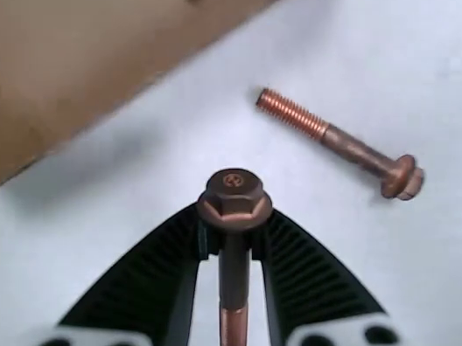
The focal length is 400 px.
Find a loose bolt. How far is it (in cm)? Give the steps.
Location: (340, 144)
Opposite edges: (261, 111), (421, 187)
Size in pixels = √((421 - 261)² + (187 - 111)²) = 177 px
Actual size ≈ 6.8 cm
Distance = focal length · actual size / size in pixels = 400 · 6.8 / 177 = 15.4 cm
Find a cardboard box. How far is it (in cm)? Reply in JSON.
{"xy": [61, 50], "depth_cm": 14.9}
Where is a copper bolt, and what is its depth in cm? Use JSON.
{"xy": [233, 277], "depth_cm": 12.8}
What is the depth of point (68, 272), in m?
0.189
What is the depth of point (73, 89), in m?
0.155
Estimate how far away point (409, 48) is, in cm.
14.7
